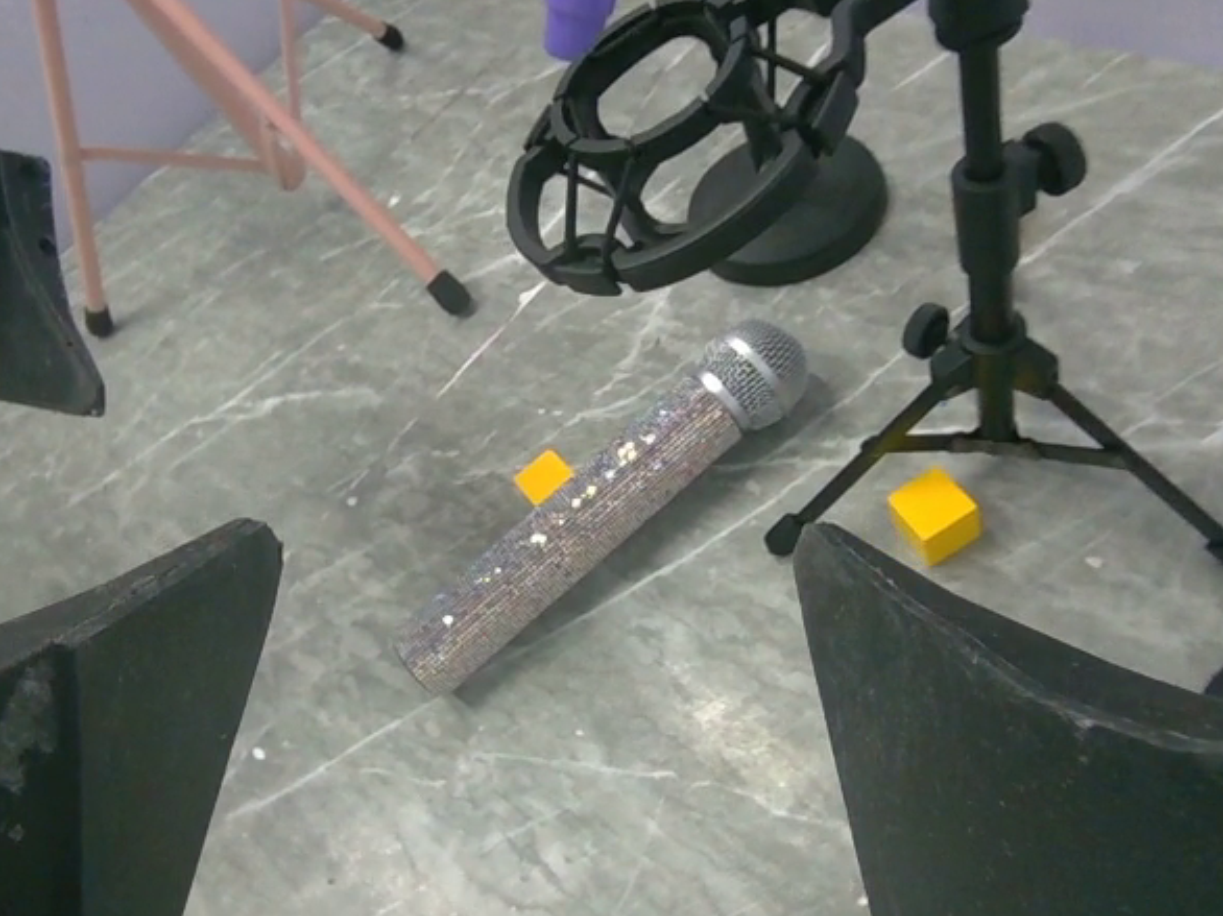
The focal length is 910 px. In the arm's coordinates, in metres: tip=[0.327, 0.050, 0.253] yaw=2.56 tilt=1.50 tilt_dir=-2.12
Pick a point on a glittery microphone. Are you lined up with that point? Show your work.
Glittery microphone: at (741, 389)
Going straight down, the gripper lands at: (799, 843)
Offset right in the image ~ 0.009 m, ignoring height (the point only appears left of the landing spot because of the viewpoint)
Offset up in the image ~ 0.182 m
Image right, in the arm's axes = (cos(yaw), sin(yaw)) = (cos(2.56), sin(2.56)) = (-0.836, 0.549)
Image up, in the arm's axes = (-sin(yaw), cos(yaw)) = (-0.549, -0.836)
Move = offset right * image right + offset up * image up = 0.009 * (-0.836, 0.549) + 0.182 * (-0.549, -0.836) = (-0.107, -0.147) m
New position = tip + move = (0.327, 0.050) + (-0.107, -0.147) = (0.220, -0.097) m
Distance to move = sqrt((-0.107)**2 + (-0.147)**2) = 0.182 m
Lined up (within 0.02 m)? 0.182 >= 0.02, so no
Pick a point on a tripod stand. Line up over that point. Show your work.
Tripod stand: at (994, 364)
Going straight down, the gripper lands at: (799, 843)
Offset right in the image ~ 0.104 m
Offset up in the image ~ 0.135 m
Image right, in the arm's axes = (cos(yaw), sin(yaw)) = (cos(2.56), sin(2.56)) = (-0.836, 0.549)
Image up, in the arm's axes = (-sin(yaw), cos(yaw)) = (-0.549, -0.836)
Move = offset right * image right + offset up * image up = 0.104 * (-0.836, 0.549) + 0.135 * (-0.549, -0.836) = (-0.161, -0.056) m
New position = tip + move = (0.327, 0.050) + (-0.161, -0.056) = (0.166, -0.006) m
Distance to move = sqrt((-0.161)**2 + (-0.056)**2) = 0.170 m
Lined up before the move (within 0.02 m)? 0.170 >= 0.02, so no
